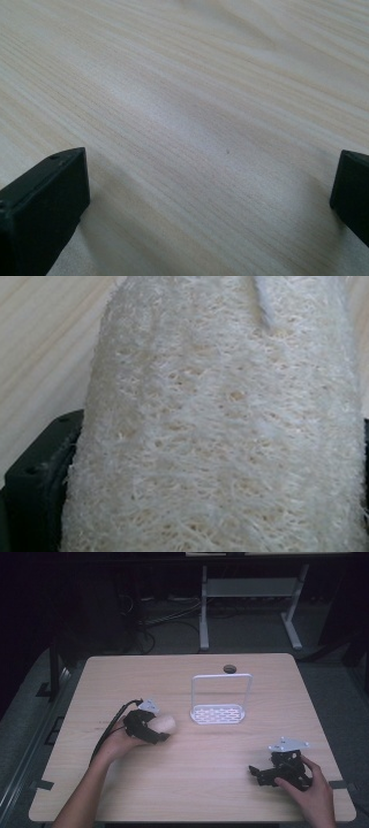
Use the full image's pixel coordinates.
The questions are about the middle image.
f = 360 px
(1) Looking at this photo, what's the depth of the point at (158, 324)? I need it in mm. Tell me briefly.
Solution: The point at (158, 324) appears at a camera distance of 61mm.
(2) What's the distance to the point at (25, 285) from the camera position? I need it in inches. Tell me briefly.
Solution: The point at (25, 285) sits 5.7in from the camera.
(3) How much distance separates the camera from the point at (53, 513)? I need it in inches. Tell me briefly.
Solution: From where the picture was taken, the point at (53, 513) is about 2.7in away.
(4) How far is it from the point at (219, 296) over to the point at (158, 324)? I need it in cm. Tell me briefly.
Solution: Measured in 3D, the distance from the point at (219, 296) to the point at (158, 324) is 1.1cm.
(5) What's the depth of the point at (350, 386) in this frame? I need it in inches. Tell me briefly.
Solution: The point at (350, 386) has a depth from the camera of 2.5in.
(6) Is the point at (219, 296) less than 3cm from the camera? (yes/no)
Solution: no
